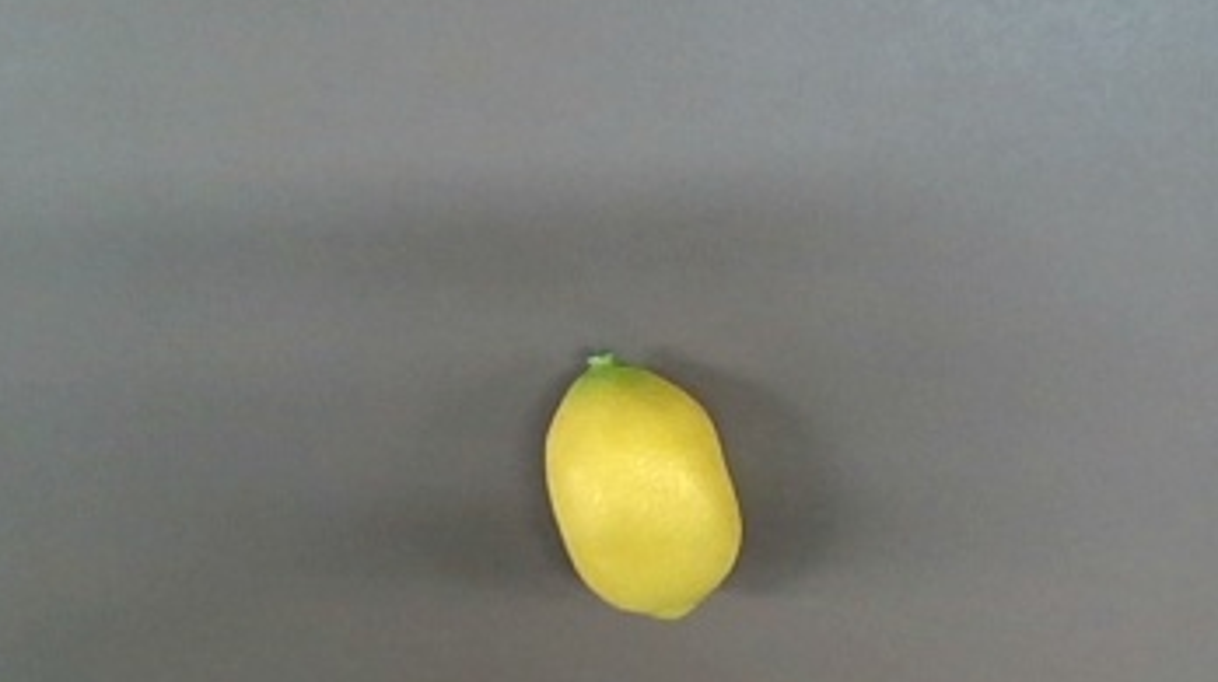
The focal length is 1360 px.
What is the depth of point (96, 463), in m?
0.50
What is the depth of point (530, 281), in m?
0.47
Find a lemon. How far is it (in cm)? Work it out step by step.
Pixel: (638, 466)
Edge pixels: (599, 354), (680, 618)
Apparent span = sqrt((680 - 599)^2 + (618 - 354)^2) = 276 px
True span ≈ 9.6 cm
Depth = focal length * true span / apparent span = 1360 * 9.6 / 276 = 47.3 cm
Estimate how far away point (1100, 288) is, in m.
0.47
